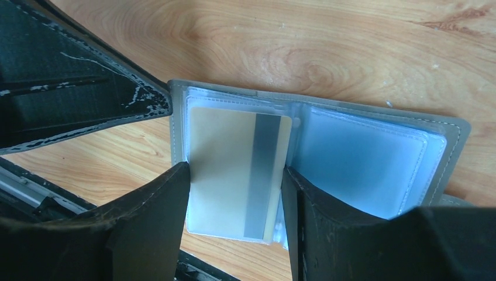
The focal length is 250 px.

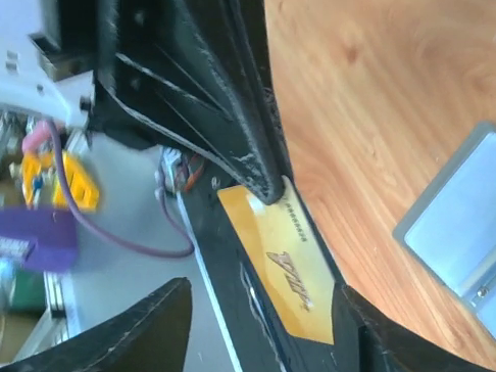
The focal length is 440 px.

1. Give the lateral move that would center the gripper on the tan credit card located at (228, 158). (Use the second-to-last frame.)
4 mm left.
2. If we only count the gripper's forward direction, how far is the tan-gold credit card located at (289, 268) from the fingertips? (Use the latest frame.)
35 mm.
